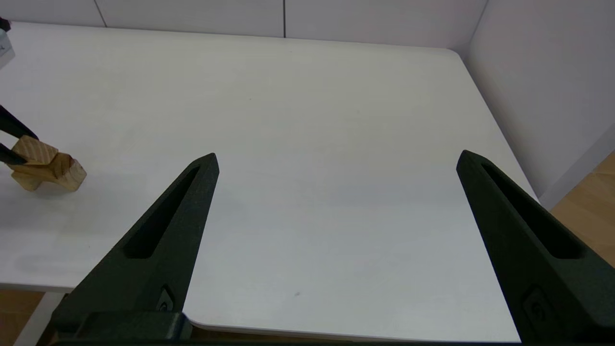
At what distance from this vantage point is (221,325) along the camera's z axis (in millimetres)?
257

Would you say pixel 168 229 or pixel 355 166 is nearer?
pixel 168 229

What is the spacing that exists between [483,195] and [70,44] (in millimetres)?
792

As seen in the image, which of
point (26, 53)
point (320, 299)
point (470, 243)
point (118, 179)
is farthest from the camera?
point (26, 53)

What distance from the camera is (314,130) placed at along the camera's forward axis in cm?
44.6

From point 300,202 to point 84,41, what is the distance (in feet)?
2.006

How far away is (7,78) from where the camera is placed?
0.521 m

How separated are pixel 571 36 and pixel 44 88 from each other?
766mm

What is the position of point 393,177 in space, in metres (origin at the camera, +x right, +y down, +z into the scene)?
(0.106, 0.001, 0.386)

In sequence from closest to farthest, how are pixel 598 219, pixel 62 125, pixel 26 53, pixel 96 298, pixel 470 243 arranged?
pixel 96 298, pixel 470 243, pixel 62 125, pixel 598 219, pixel 26 53

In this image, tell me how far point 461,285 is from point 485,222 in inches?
8.86

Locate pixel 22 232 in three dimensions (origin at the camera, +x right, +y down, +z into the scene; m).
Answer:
(-0.290, 0.057, 0.313)

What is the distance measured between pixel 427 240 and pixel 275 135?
24.0 centimetres

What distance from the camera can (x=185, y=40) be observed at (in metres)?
0.650

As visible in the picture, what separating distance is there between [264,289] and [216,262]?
0.182ft

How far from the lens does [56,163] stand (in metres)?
0.332

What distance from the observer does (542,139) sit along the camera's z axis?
414mm

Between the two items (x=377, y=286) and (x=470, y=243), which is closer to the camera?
(x=377, y=286)

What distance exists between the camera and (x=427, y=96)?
1.711 feet

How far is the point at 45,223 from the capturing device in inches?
12.63

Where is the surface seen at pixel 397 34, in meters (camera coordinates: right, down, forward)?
(0.184, -0.296, 0.643)

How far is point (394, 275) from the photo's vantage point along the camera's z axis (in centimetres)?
29.3

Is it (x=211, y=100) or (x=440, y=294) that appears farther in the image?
(x=211, y=100)
